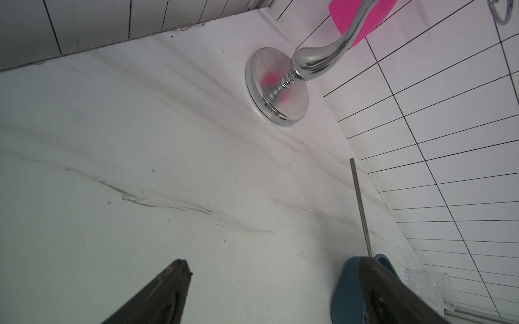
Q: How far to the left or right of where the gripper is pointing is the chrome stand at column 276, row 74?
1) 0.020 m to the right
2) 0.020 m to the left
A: 1
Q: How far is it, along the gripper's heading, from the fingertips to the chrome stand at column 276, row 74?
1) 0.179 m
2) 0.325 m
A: 2
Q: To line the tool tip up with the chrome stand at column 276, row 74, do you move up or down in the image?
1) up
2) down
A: 1
